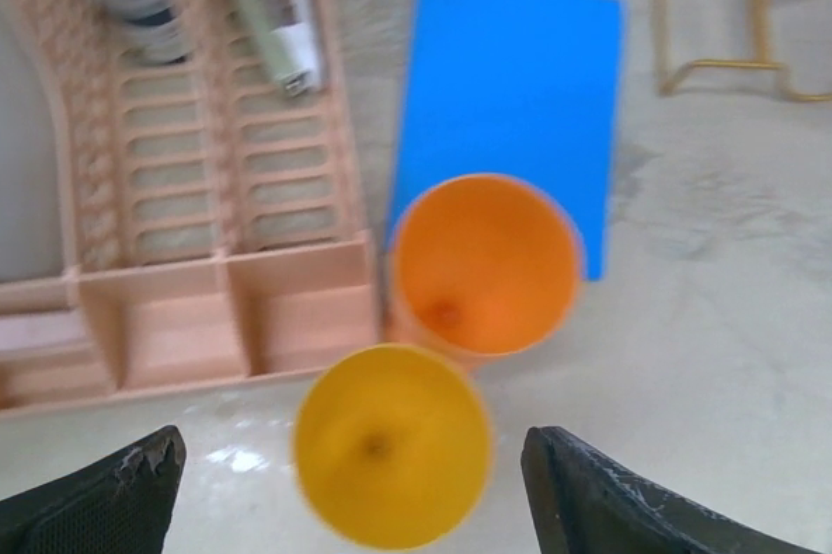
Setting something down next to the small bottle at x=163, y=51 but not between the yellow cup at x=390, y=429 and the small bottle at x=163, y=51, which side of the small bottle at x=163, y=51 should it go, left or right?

left

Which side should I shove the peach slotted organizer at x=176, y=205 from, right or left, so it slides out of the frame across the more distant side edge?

left

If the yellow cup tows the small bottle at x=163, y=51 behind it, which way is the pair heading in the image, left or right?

right

